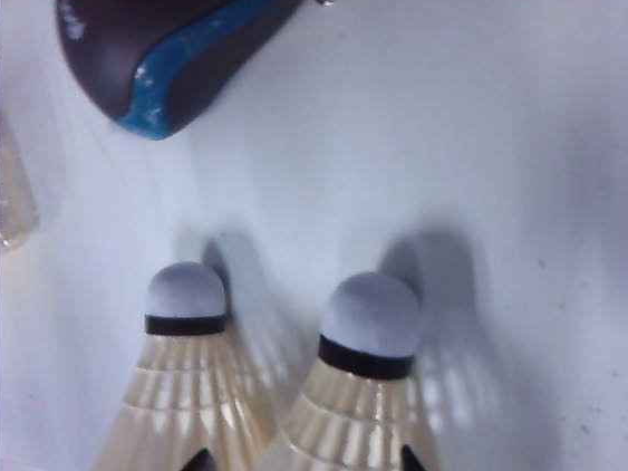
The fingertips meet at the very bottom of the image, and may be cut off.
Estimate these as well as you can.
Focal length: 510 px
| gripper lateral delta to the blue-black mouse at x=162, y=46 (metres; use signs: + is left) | 0.044 |
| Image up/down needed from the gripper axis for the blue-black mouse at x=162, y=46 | up |
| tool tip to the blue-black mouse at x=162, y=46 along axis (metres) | 0.080 |
